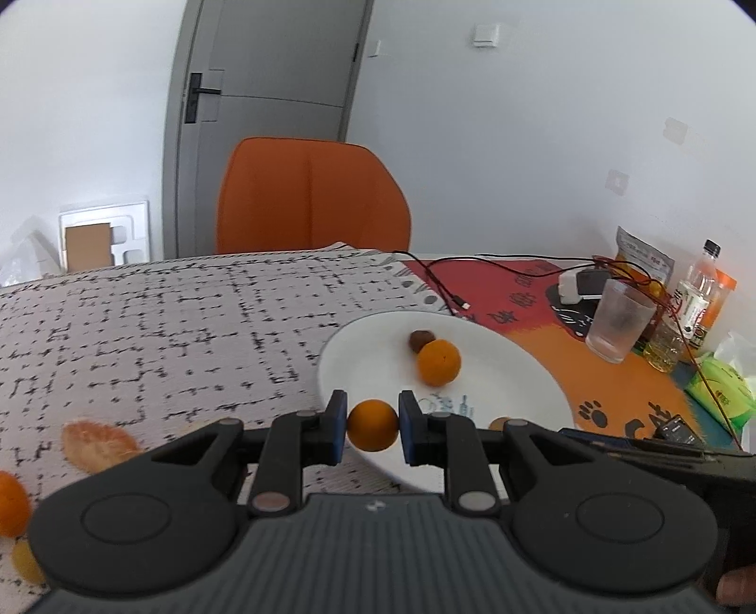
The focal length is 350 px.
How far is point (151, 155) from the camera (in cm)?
118.4
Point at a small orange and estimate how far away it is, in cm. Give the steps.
Position in the image: (439, 361)
Edges: (431, 341), (445, 383)
Size in the image = sqrt((445 - 431)**2 + (383 - 341)**2) = 44 px
Physical size ~ 3.8 cm
Distance from the camera = focal length * physical size / size in the image = 350 * 3.8 / 44 = 30.2 cm
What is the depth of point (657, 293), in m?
0.47
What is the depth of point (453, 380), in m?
0.31
